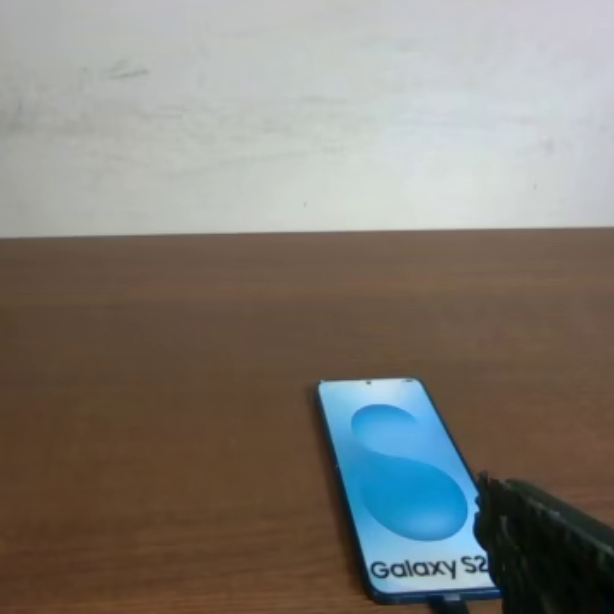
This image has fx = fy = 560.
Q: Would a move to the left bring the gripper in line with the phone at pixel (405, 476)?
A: No
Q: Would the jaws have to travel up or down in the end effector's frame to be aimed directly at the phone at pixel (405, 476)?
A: down
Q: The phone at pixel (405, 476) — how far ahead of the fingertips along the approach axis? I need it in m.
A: 0.168
